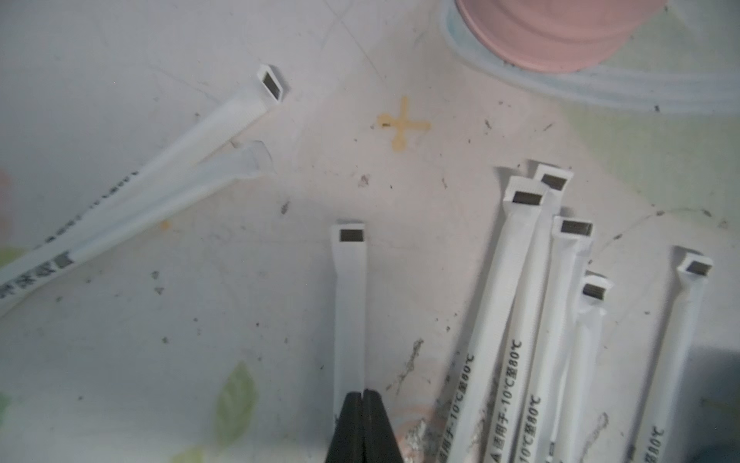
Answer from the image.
* **end-effector offset to the pink cup at (551, 36):** 7.4 centimetres to the right, 11.1 centimetres up, 6.2 centimetres forward
